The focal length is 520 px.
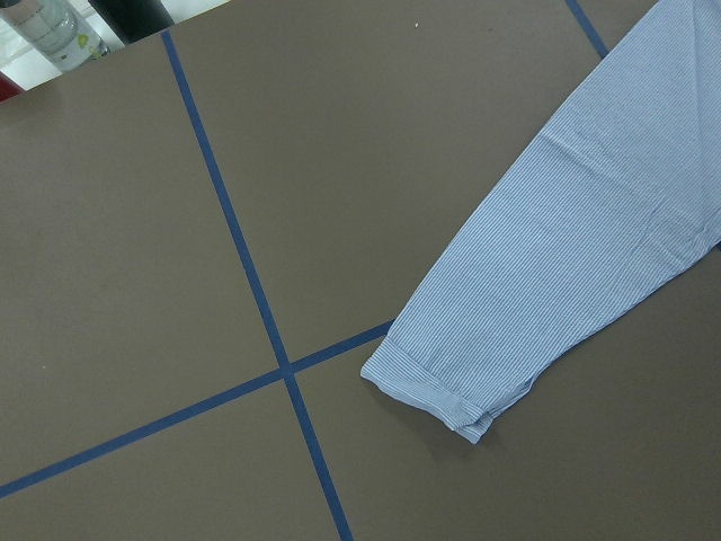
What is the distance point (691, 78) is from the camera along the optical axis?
0.50 meters

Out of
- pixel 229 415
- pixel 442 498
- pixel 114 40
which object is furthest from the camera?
pixel 114 40

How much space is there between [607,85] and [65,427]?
61.2 centimetres

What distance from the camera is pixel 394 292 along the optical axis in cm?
48.7

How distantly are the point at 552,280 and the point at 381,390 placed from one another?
18.4 centimetres

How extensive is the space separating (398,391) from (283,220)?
0.20 metres

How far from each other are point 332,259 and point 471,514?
253 mm

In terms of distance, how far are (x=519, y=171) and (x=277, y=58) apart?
0.28m

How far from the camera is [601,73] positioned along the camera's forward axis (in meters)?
0.51

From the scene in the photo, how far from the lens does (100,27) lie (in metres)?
0.69

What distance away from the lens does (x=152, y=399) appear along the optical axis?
48.8 centimetres

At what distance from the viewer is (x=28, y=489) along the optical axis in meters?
0.48

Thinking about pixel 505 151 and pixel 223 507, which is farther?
pixel 505 151

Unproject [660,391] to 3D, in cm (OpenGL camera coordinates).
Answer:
(25.4, -10.0, -44.4)

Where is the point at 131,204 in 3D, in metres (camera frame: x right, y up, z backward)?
(-0.235, 0.071, -0.536)

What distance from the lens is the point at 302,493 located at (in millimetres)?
456

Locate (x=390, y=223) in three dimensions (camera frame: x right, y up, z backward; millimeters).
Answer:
(28, 48, -502)

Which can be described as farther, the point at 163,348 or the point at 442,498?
the point at 163,348

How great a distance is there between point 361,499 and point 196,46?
49.1 cm

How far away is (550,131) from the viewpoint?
0.50 meters

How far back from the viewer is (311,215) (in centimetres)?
51.2

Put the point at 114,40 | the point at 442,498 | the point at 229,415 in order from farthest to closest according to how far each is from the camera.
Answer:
1. the point at 114,40
2. the point at 229,415
3. the point at 442,498

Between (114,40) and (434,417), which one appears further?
(114,40)
